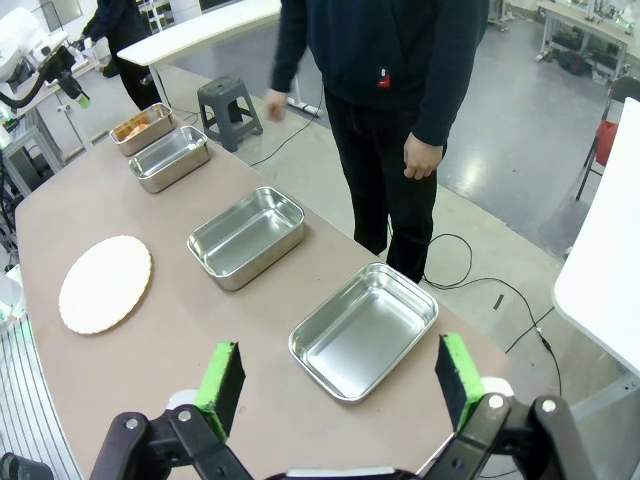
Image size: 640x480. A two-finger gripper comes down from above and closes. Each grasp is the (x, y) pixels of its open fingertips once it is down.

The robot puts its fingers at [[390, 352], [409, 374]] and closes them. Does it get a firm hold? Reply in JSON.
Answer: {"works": true}

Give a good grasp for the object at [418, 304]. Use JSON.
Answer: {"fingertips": [[293, 321], [340, 330]]}

